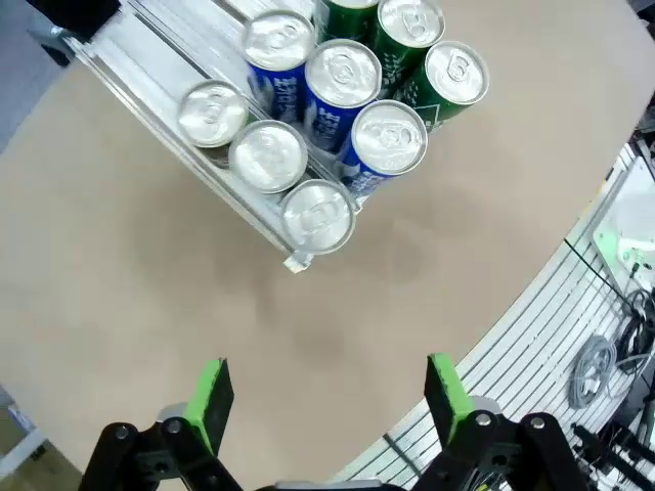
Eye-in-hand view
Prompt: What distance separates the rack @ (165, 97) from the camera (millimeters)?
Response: 347 millimeters.

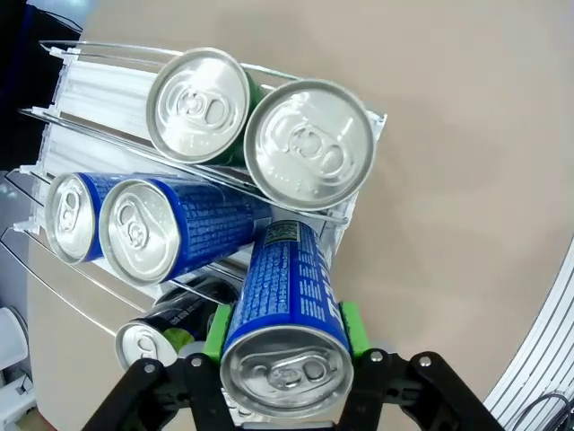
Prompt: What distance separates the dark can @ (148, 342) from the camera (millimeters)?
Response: 171 millimeters.

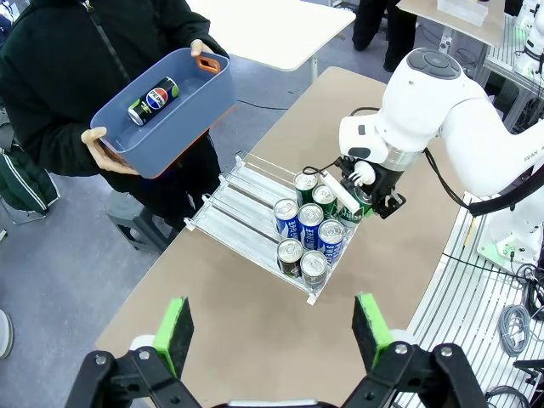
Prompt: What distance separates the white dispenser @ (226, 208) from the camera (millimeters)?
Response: 793 millimeters.

